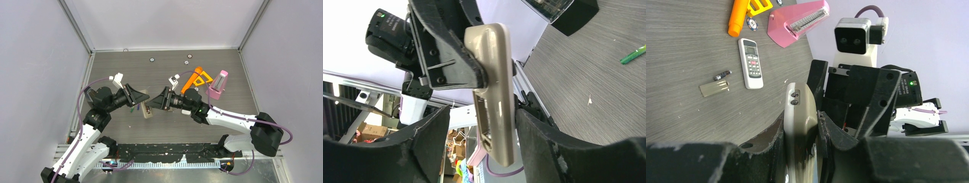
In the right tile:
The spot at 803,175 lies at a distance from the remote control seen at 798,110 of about 4.2 cm.
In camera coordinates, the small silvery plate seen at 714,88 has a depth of 34.9 cm.
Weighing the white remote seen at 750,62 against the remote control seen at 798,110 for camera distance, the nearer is the remote control.
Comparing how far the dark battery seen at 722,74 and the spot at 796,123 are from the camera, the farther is the dark battery seen at 722,74.
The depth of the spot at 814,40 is 82.3 cm.
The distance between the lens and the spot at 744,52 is 42.2 cm.
